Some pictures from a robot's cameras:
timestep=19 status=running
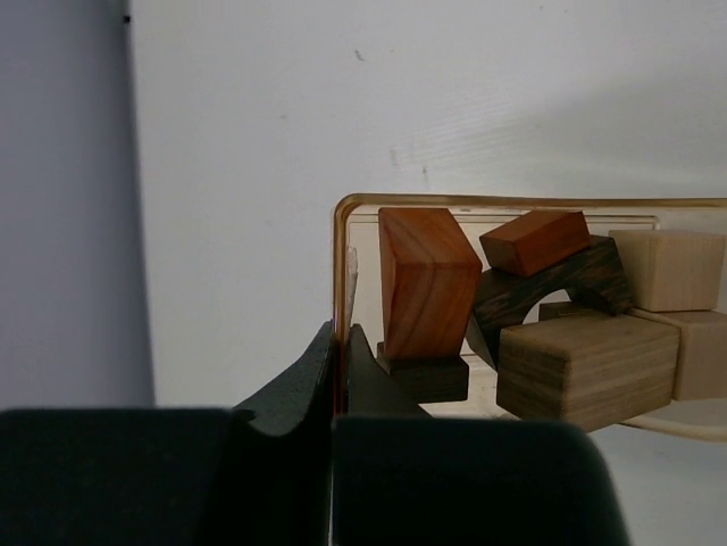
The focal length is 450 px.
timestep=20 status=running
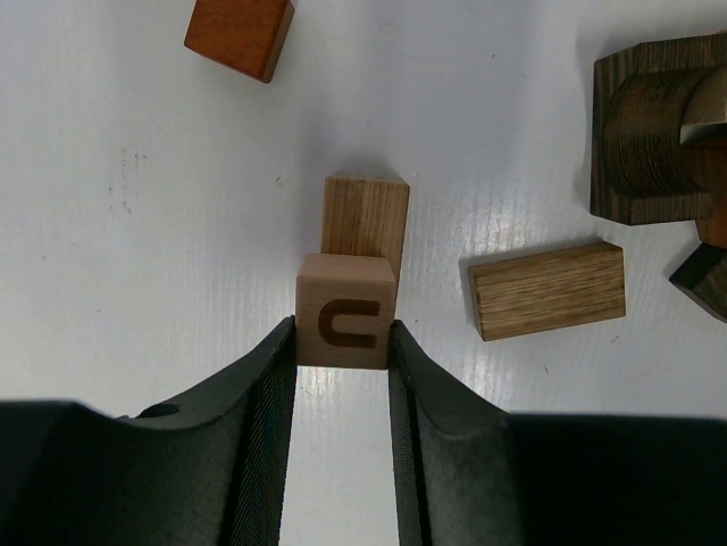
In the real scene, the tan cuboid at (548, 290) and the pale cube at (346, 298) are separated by 0.091 m, point to point.
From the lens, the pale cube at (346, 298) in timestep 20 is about 0.133 m away.
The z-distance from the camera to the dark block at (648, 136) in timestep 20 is 0.164 m.
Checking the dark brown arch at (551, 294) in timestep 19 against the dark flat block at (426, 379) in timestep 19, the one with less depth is the dark flat block.
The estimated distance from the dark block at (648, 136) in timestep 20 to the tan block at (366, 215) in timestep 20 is 0.110 m.
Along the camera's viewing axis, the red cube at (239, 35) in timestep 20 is 0.155 m out.
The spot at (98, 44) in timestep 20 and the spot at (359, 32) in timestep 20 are 0.101 m apart.
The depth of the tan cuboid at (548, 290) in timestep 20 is 0.178 m.
